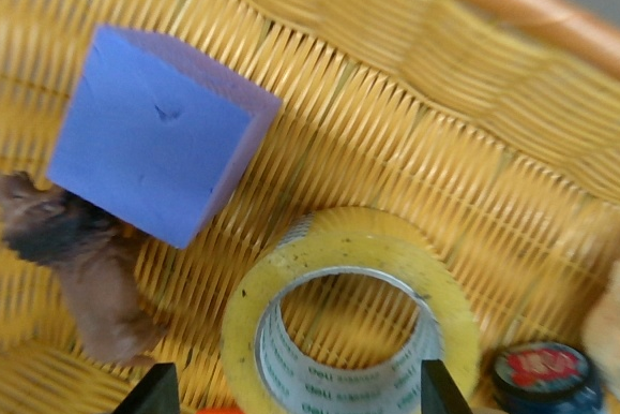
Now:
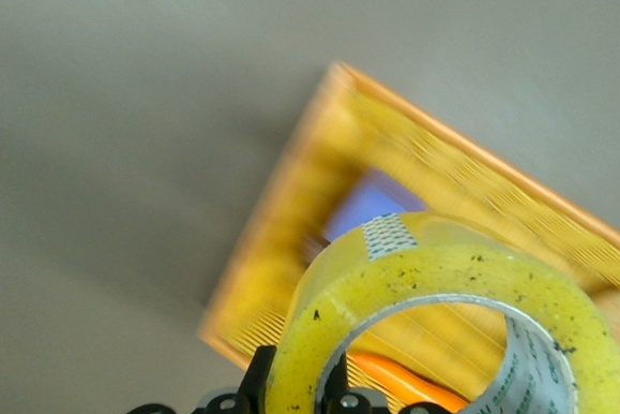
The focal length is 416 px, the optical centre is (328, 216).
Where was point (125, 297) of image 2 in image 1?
out of view
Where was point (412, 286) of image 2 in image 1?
moved
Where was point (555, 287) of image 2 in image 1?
moved
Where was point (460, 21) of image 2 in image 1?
out of view
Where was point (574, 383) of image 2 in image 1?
moved
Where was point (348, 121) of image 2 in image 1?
out of view
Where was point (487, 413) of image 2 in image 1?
moved
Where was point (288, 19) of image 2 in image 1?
out of view
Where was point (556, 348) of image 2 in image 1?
moved
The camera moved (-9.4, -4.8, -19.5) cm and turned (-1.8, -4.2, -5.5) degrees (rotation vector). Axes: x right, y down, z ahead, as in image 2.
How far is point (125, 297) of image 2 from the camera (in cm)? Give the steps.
Same point in image 1: out of view, so can't triangulate
Depth by eye ≈ 46.3 cm
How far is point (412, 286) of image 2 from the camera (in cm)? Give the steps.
Same point in image 1: it moved, so can't triangulate
Depth by eye ≈ 11.9 cm
